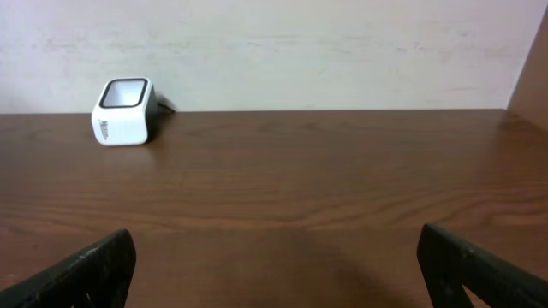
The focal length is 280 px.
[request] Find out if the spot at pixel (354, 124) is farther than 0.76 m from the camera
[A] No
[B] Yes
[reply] A
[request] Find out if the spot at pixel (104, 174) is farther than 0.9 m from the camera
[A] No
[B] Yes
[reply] A
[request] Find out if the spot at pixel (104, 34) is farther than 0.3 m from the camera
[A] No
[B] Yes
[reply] B
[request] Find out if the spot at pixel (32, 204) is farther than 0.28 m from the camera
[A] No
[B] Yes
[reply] B
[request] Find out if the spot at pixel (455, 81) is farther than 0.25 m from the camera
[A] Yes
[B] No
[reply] A
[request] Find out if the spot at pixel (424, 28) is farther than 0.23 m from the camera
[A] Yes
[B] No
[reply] A
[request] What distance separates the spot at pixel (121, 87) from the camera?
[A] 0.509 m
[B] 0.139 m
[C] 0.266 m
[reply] A
